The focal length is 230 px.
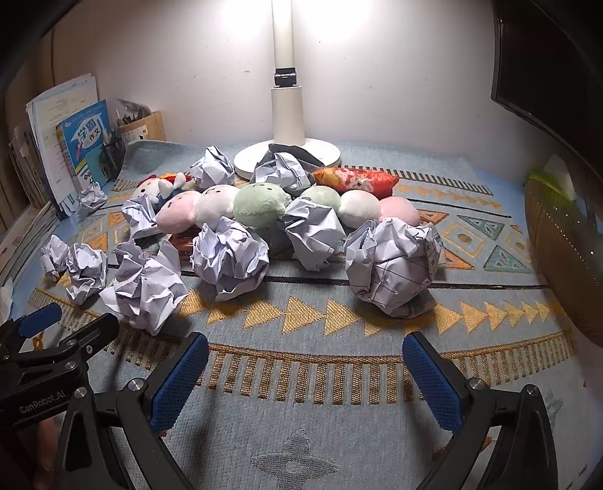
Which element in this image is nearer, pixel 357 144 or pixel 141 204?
pixel 141 204

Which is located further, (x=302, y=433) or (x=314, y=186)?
(x=314, y=186)

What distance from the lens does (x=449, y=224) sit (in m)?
0.215

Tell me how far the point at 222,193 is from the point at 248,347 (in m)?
0.115

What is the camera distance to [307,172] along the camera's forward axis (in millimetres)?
208

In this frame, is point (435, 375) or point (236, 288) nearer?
point (435, 375)

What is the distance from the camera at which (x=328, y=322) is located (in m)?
0.147

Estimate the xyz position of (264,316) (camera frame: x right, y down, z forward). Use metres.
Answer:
(-0.026, 0.032, 0.151)

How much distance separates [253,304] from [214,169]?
0.600ft

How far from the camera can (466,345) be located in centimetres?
12.6

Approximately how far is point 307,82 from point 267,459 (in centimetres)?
45.8

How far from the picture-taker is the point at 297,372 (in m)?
0.125

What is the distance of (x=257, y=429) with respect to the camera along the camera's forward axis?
101mm

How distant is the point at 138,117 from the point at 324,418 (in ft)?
1.683

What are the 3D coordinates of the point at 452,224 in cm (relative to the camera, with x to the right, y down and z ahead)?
(16.3, -4.7, 21.6)

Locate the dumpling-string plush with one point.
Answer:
(260, 204)

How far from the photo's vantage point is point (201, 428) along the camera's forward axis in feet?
0.325

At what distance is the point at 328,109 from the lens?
32.8 centimetres
